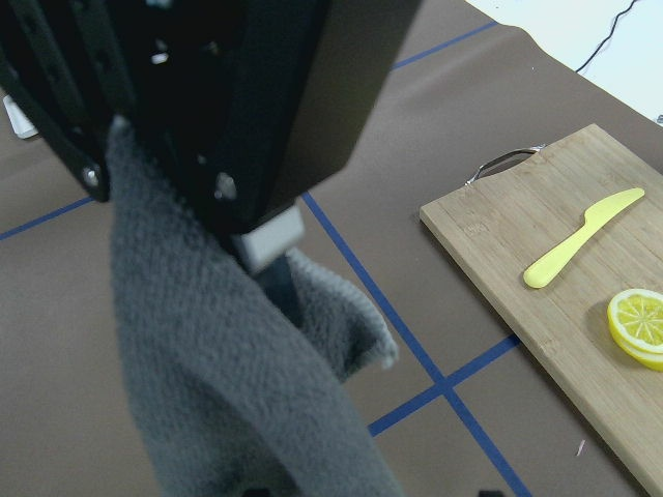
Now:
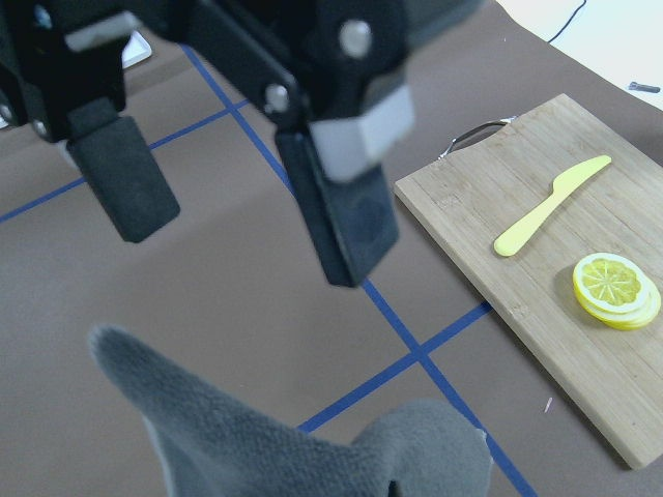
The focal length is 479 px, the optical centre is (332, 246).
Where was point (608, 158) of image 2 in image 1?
[641, 191]
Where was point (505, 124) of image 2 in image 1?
[533, 153]
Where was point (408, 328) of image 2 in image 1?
[432, 359]
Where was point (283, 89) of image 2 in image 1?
moved
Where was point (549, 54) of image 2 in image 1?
[578, 84]
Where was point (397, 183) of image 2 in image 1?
[423, 208]
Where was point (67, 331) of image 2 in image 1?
[81, 347]
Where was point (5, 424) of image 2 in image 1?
[12, 440]
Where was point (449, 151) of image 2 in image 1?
[476, 178]
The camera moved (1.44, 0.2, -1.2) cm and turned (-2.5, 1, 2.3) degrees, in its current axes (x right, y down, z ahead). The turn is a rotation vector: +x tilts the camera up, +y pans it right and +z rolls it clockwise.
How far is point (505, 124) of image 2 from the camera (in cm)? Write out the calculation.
Match in image 1: (533, 153)
Lens distortion: small
Without the rotation = (533, 153) rotated by (2.5, -1, -2.3) degrees = (521, 124)
Parallax in x = 521 - 505 = 16 px
Pixels from centre = 521 - 332 = 189 px
Depth = (focal length * move right - pixels from centre * move ahead) / parallax = (479 * 1.44 - 189 * (-1.2)) / 16 = (689.76 - (-226.8)) / 16 = 916.56 / 16 = 57.3 cm
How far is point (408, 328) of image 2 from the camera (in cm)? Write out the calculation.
Match in image 1: (432, 359)
Lens distortion: small
Without the rotation = (432, 359) rotated by (2.5, -1, -2.3) degrees = (426, 333)
Parallax in x = 426 - 408 = 18 px
Pixels from centre = 426 - 332 = 94 px
Depth = (focal length * move right - pixels from centre * move ahead) / parallax = (479 * 1.44 - 94 * (-1.2)) / 18 = (689.76 - (-112.8)) / 18 = 802.56 / 18 = 44.6 cm
